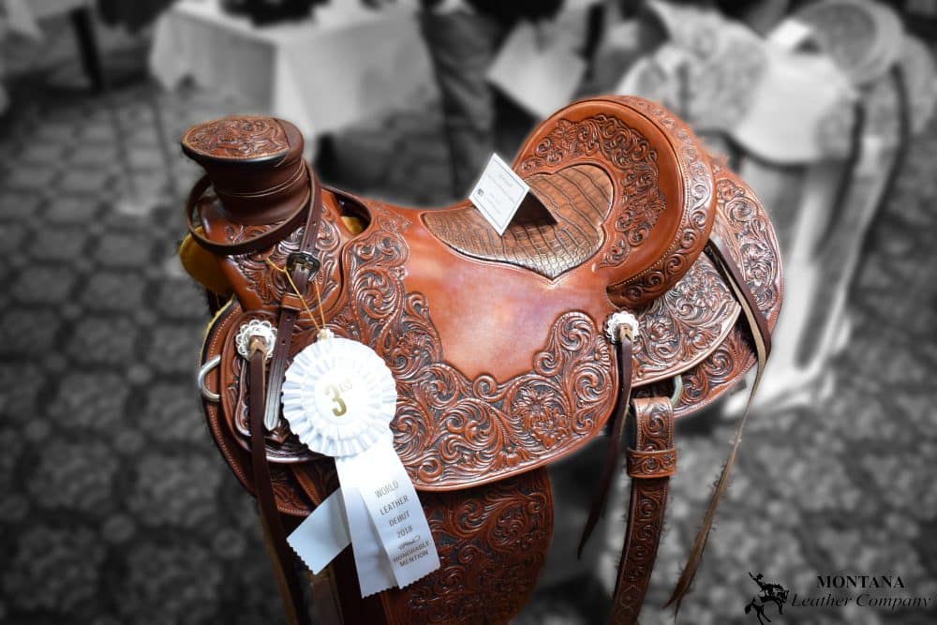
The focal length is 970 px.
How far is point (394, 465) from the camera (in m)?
0.932
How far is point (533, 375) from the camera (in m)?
1.010
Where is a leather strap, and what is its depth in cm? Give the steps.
Location: (763, 355)
Edges: (676, 617), (718, 237)
Apparent size = √((718 − 676)² + (617 − 237)²) = 382 px
Real size ≈ 43.2 cm
Depth = focal length × real size ÷ apparent size = 970 × 43.2 ÷ 382 = 109.7 cm
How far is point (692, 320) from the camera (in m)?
1.085
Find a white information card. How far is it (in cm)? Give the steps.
Location: (498, 193)
Edges: (498, 233), (499, 156)
Apparent size = √((499 − 498)² + (233 − 156)²) = 77 px
Real size ≈ 8.6 cm
Depth = focal length × real size ÷ apparent size = 970 × 8.6 ÷ 77 = 108.3 cm
